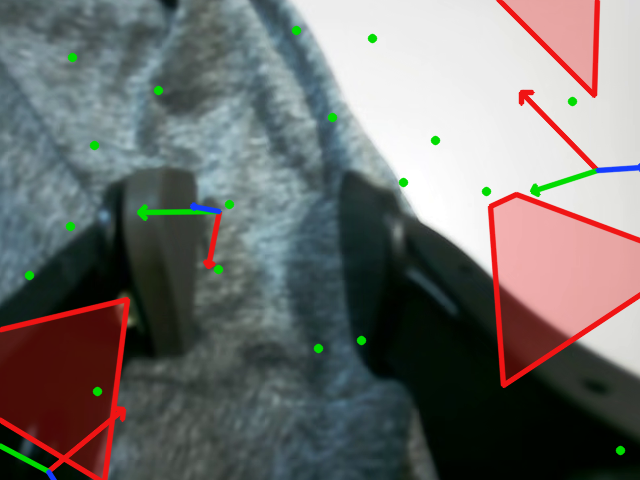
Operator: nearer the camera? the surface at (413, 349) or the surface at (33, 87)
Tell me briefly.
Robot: the surface at (413, 349)
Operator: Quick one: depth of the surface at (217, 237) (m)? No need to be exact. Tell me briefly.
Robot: 0.11 m from the camera.
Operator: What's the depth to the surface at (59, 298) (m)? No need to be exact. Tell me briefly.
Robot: Depth: 0.07 m.
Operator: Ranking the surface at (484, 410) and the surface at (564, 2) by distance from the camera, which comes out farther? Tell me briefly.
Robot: the surface at (564, 2)
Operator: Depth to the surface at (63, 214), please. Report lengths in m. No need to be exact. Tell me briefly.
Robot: Around 0.10 m.
